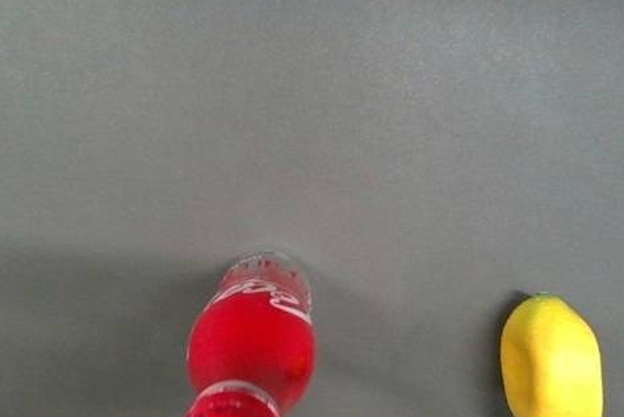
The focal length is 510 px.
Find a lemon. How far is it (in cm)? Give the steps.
Pixel: (552, 367)
Opposite edges: (502, 375), (600, 365)
Size in the image = √((600 − 502)² + (375 − 365)²) = 99 px
Physical size ≈ 5.3 cm
Distance from the camera = focal length × physical size / size in the image = 510 × 5.3 / 99 = 27.3 cm
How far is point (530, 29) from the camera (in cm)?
27.9
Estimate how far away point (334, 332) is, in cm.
31.0
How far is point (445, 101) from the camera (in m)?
0.286
